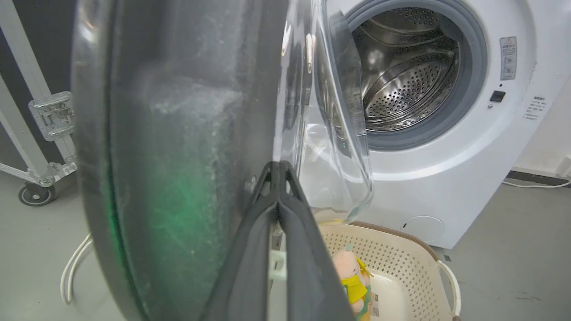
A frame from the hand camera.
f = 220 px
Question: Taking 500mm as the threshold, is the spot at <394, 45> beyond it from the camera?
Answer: Yep

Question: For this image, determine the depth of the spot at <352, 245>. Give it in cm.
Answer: About 58.1cm from the camera.

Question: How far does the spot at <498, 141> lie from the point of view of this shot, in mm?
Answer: Its depth is about 446mm.

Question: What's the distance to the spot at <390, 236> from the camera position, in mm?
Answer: 541mm from the camera.

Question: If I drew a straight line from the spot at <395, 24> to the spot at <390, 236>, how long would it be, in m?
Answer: Just about 0.648m.

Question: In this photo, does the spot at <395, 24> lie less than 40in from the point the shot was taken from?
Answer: Yep

